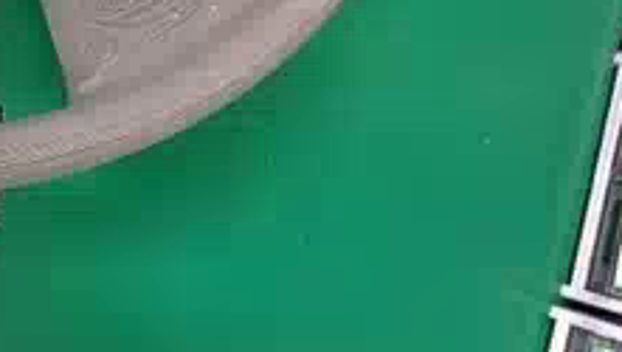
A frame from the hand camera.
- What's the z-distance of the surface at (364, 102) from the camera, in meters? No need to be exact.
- 0.31m
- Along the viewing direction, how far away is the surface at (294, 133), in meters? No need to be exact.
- 0.29m
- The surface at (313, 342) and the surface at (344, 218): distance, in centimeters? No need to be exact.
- 6cm
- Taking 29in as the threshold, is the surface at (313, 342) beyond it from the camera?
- no
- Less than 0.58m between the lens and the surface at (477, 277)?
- yes
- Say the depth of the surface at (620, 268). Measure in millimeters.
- 400mm
